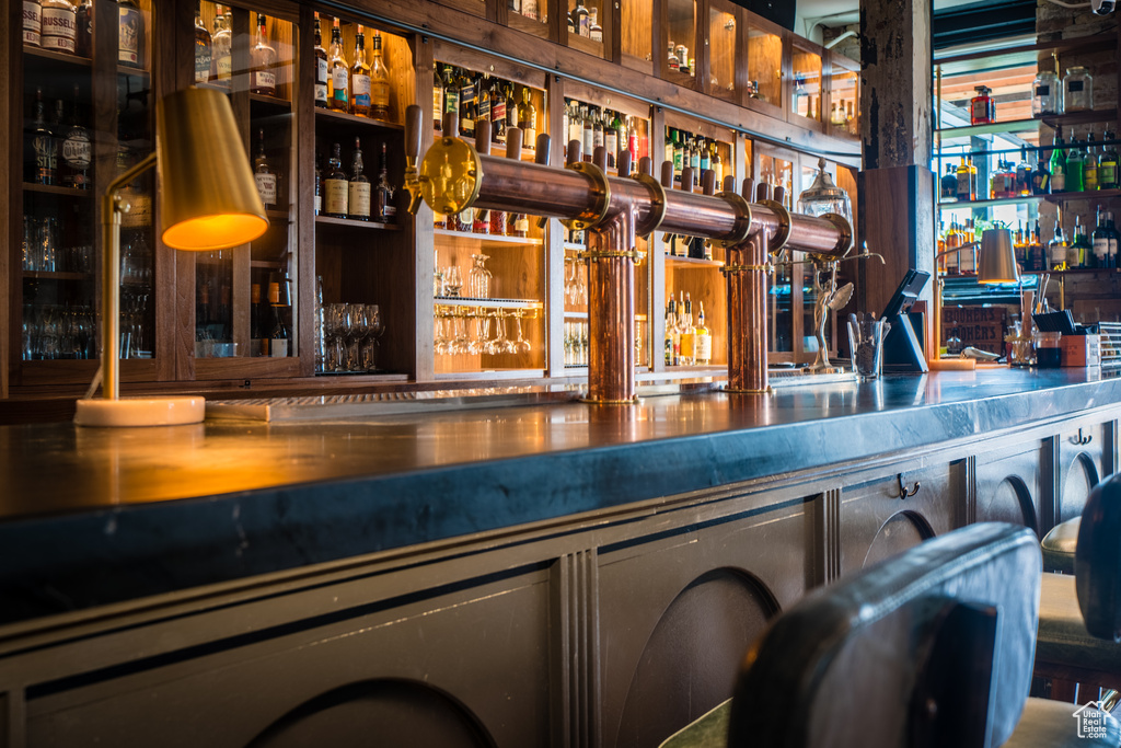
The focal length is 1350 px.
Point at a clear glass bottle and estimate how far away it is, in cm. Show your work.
Location: (263, 61)
Edges: (262, 14), (264, 95)
Size in the image = sqrt((264 - 262)^2 + (95 - 14)^2) = 81 px
Real size ≈ 25.0 cm
Distance = focal length * real size / size in the image = 1350 * 25.0 / 81 = 416.7 cm
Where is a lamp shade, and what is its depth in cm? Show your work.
Location: (204, 174)
Edges: (187, 89), (220, 248)
Size in the image = sqrt((220 - 187)^2 + (248 - 89)^2) = 162 px
Real size ≈ 23.1 cm
Distance = focal length * real size / size in the image = 1350 * 23.1 / 162 = 192.5 cm
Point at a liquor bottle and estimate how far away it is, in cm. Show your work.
Location: (77, 150)
Edges: (76, 85), (78, 188)
Size in the image = sqrt((78 - 76)^2 + (188 - 85)^2) = 103 px
Real size ≈ 28.5 cm
Distance = focal length * real size / size in the image = 1350 * 28.5 / 103 = 373.5 cm
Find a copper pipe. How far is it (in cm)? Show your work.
Location: (612, 311)
Edges: (610, 403), (614, 215)
Size in the image = sqrt((614 - 610)^2 + (403 - 215)^2) = 188 px
Real size ≈ 36.7 cm
Distance = focal length * real size / size in the image = 1350 * 36.7 / 188 = 263.5 cm
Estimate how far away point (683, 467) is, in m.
1.931
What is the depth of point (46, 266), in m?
3.677
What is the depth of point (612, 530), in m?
1.893
